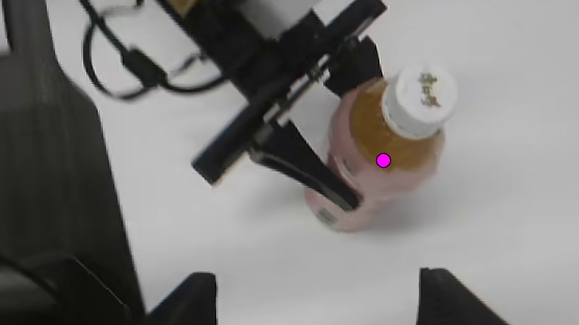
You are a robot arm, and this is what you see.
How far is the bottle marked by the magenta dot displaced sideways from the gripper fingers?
35 mm right

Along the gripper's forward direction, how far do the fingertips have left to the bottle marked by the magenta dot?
around 147 mm

